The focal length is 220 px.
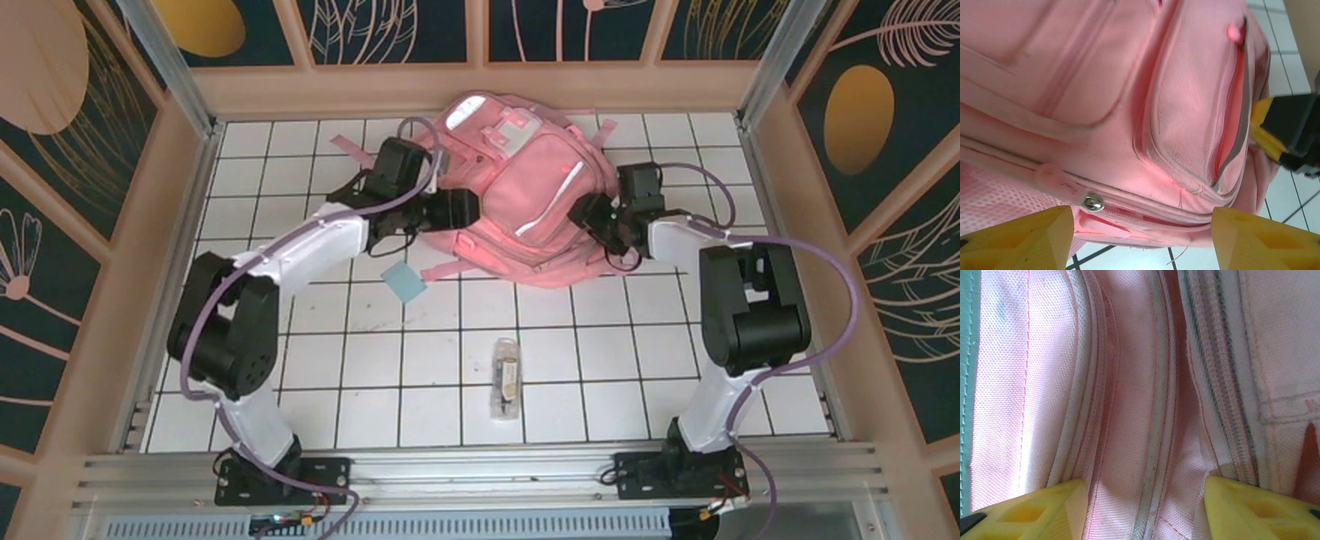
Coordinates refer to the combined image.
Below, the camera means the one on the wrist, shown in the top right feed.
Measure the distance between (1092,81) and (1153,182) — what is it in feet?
0.255

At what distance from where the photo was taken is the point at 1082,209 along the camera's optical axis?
0.133 m

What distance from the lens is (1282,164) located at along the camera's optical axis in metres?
0.276

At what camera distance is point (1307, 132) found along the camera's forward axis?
213 millimetres

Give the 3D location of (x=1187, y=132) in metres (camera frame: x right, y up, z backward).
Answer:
(0.038, 0.003, -0.173)

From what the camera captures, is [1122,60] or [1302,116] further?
[1302,116]

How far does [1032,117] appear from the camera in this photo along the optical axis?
0.112m

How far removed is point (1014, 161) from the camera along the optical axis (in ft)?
0.360

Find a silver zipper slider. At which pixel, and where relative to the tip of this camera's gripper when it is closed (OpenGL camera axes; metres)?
(1093, 202), offset (-0.027, -0.003, -0.033)

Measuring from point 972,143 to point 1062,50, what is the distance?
6.5 centimetres

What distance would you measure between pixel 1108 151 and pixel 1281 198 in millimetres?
370

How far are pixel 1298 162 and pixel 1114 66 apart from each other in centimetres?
23.7

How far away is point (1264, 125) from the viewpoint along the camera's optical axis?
0.227 metres

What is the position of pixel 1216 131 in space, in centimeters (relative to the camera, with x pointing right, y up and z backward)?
(7.1, 0.5, -20.1)

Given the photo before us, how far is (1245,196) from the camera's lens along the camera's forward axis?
23.8cm

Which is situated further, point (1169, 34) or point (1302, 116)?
point (1302, 116)

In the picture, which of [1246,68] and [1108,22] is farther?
[1246,68]

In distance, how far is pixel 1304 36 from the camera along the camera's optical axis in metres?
0.547
